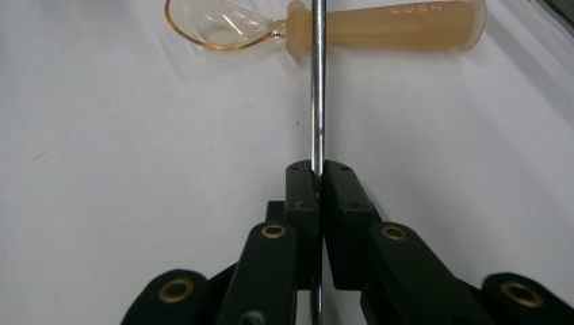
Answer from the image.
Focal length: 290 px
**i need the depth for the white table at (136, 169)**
Around 0.118 meters.

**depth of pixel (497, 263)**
Its depth is about 0.103 meters.

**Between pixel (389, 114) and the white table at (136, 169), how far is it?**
About 0.106 meters, straight-line.

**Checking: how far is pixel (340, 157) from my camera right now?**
About 0.116 meters.

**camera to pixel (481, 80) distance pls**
Maybe 0.125 meters.

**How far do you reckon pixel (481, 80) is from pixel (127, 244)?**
Straight line: 0.158 meters.

